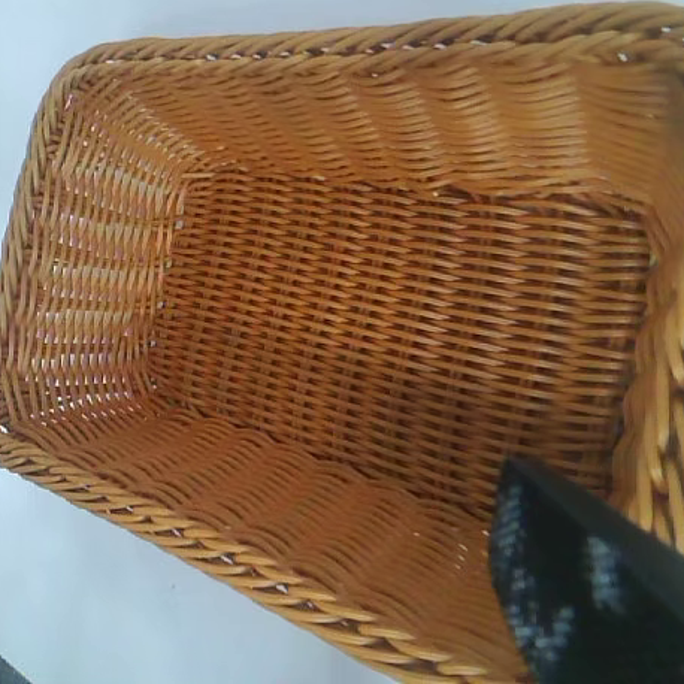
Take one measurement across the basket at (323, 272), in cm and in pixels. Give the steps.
Real span ~ 19.4 cm
Opposite edges: (339, 30), (339, 645)
Span in the image = 645 - 30 = 615 px
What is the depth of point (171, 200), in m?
0.389
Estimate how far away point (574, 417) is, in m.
0.267
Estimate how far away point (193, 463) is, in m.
0.309
